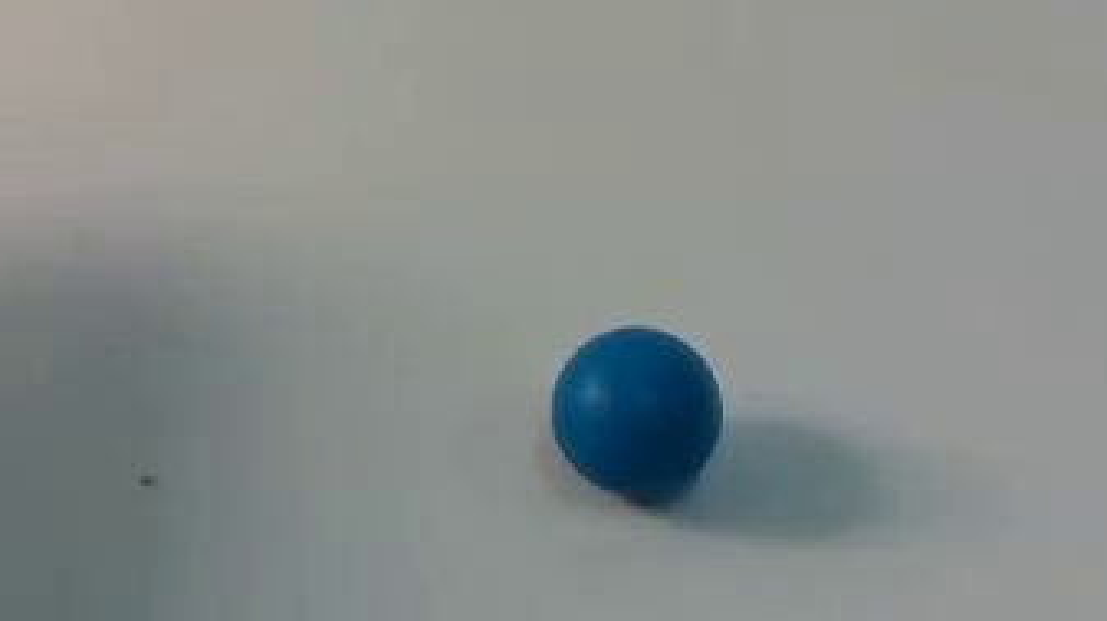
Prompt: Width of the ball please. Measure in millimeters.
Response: 44 mm

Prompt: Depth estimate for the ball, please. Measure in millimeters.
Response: 500 mm

